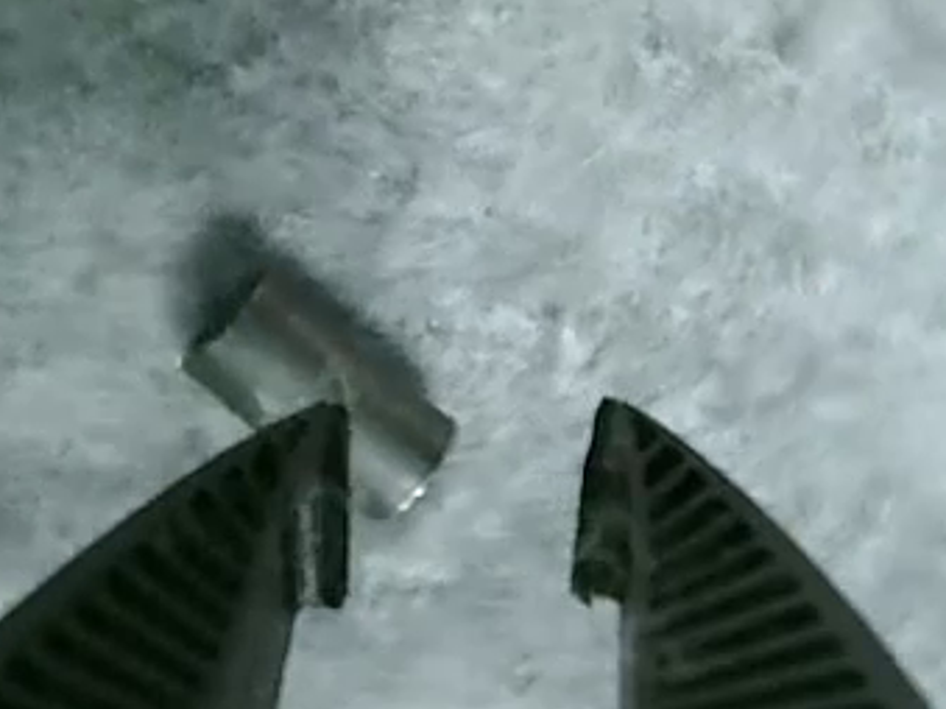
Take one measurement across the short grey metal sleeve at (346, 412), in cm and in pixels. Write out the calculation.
Physical size: about 3.4 cm
Edges: (227, 310), (426, 481)
Apparent size = sqrt((426 - 227)^2 + (481 - 310)^2) = 262 px
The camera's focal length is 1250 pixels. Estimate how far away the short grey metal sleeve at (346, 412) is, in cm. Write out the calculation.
Distance = focal length * physical size / apparent size = 1250 * 3.4 / 262 = 16.2 cm
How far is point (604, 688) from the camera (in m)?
0.18
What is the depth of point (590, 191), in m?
0.18
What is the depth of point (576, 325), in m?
0.18
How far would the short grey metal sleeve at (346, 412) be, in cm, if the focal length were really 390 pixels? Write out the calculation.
Distance = focal length * physical size / apparent size = 390 * 3.4 / 262 = 5.1 cm
